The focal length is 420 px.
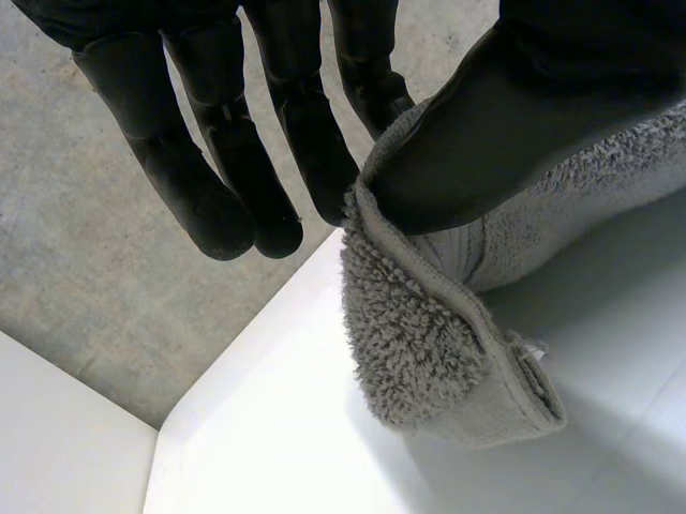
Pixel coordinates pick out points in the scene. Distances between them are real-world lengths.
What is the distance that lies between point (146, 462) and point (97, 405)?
0.11m

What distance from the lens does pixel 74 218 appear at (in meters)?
0.56

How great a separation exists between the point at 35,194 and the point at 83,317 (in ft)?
0.58

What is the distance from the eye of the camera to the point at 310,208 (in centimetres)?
65.9

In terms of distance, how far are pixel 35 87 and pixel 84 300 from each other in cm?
28.3

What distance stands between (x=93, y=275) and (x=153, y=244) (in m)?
0.09

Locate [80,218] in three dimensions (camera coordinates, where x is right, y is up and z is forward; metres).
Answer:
(-0.357, 0.057, 0.566)

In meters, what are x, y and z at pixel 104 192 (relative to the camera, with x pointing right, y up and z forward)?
(-0.327, 0.093, 0.570)

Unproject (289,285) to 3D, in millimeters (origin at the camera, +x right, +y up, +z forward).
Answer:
(-82, -37, 636)

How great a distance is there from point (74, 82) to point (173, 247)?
0.24m

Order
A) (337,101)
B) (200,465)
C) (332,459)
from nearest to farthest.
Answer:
(332,459), (200,465), (337,101)

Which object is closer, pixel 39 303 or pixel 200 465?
pixel 200 465

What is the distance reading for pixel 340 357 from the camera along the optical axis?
36.0 cm

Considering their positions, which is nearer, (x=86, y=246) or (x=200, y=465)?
(x=200, y=465)

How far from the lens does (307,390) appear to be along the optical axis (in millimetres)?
361

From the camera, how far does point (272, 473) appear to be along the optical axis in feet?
1.02

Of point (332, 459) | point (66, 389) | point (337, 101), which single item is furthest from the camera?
point (337, 101)

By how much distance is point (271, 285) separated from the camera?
0.66 metres

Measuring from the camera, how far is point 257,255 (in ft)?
2.12

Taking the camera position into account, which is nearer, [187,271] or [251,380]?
[251,380]

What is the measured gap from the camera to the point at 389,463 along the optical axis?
0.23 m

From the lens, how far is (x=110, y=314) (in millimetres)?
596

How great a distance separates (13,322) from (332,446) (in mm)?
520
